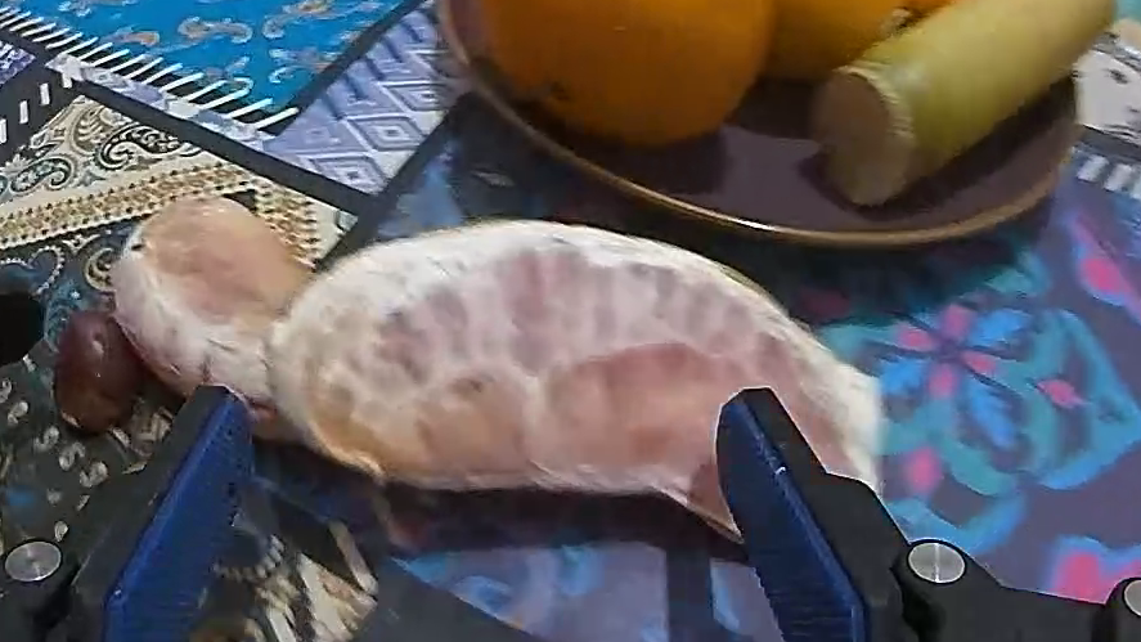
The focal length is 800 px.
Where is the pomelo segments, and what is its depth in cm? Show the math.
Position in the image: (580, 371)
Opposite edges: (480, 489), (517, 220)
Span in pixels = √((517 − 480)² + (489 − 220)²) = 272 px
Physical span ≈ 4.6 cm
Depth = focal length × physical span ÷ span in pixels = 800 × 4.6 ÷ 272 = 13.5 cm
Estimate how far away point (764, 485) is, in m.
0.09
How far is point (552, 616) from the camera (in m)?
0.12
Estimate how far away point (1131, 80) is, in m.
0.20
